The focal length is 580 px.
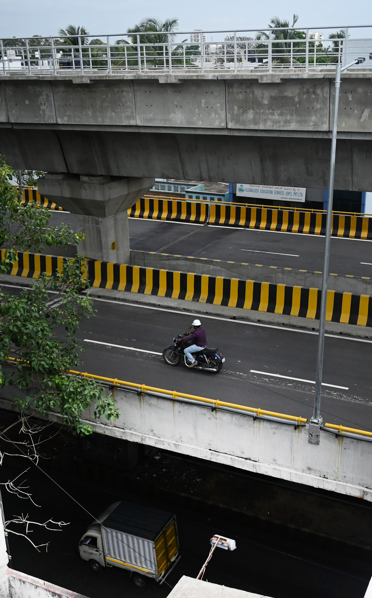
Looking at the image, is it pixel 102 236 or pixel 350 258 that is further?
pixel 350 258

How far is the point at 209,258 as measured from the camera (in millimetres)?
26297

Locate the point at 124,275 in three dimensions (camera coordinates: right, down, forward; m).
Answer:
(-2.30, -0.90, 21.78)

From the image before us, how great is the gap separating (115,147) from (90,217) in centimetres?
334

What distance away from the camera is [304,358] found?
647 inches

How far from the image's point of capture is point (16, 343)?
40.8 ft

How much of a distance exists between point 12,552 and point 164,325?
793cm

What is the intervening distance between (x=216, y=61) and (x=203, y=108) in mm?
6359

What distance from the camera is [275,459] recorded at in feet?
41.3

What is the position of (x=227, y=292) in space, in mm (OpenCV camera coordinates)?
(1432, -227, 20203)

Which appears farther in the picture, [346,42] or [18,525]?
[18,525]

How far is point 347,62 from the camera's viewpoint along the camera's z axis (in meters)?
14.5

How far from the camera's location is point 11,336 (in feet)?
39.9

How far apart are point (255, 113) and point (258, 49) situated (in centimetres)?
161

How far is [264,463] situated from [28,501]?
29.1 feet

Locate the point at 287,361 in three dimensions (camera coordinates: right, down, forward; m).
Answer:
(2.85, 1.76, 16.23)

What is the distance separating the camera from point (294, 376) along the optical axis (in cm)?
1533

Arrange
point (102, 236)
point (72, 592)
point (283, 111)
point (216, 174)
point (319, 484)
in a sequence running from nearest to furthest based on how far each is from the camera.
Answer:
point (72, 592) < point (319, 484) < point (283, 111) < point (216, 174) < point (102, 236)

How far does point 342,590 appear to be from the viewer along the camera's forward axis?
1441 cm

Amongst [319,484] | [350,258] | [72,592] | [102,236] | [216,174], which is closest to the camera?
[72,592]

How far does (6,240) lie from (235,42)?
778 cm

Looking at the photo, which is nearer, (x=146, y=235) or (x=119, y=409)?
(x=119, y=409)

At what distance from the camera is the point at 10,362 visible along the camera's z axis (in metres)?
13.8
